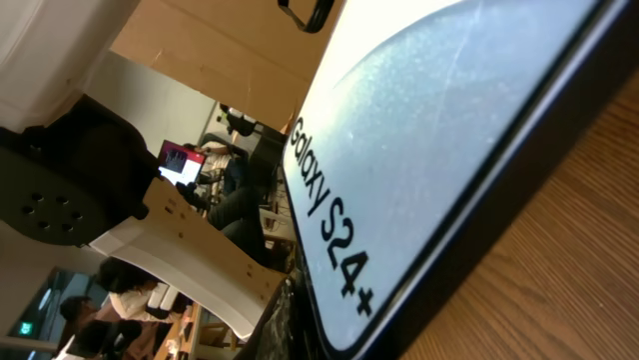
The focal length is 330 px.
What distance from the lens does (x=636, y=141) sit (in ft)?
0.844

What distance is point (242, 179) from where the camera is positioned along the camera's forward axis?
3.307 m

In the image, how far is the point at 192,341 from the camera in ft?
4.711

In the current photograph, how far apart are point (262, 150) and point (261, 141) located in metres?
0.099

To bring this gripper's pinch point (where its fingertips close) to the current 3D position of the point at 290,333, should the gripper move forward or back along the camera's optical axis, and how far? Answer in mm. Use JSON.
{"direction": "back", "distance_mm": 32}

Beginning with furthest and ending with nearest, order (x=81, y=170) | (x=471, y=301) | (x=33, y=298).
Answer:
(x=33, y=298) > (x=471, y=301) > (x=81, y=170)

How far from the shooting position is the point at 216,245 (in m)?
0.306

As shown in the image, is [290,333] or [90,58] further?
[90,58]

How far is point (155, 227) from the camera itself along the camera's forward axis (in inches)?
9.96

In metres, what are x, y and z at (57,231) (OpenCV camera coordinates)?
(-0.177, 0.036, 0.219)

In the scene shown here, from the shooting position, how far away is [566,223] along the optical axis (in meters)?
0.280

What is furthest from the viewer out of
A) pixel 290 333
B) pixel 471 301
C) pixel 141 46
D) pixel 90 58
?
pixel 141 46

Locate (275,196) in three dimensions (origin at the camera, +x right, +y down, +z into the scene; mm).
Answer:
(-461, 195, 3564)

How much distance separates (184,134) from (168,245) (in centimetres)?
383.7

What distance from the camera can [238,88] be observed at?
79.1cm

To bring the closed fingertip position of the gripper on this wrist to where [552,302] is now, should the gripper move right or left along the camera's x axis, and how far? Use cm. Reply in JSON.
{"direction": "right", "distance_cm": 19.6}

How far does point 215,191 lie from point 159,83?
160.9cm

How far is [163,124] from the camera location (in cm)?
371.7

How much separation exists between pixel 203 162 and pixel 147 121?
4.378ft

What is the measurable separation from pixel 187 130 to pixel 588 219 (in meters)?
3.959

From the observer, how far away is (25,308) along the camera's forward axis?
149.61 inches

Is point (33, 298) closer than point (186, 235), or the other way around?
point (186, 235)

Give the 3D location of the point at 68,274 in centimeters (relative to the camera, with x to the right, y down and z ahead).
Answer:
(-320.1, 123.2, 412.6)

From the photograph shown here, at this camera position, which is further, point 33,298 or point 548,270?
point 33,298

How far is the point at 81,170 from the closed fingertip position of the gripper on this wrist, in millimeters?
198

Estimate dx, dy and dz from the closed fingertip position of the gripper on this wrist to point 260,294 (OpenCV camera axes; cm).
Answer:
(-5.8, 8.3, 23.4)

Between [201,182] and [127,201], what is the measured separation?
2822mm
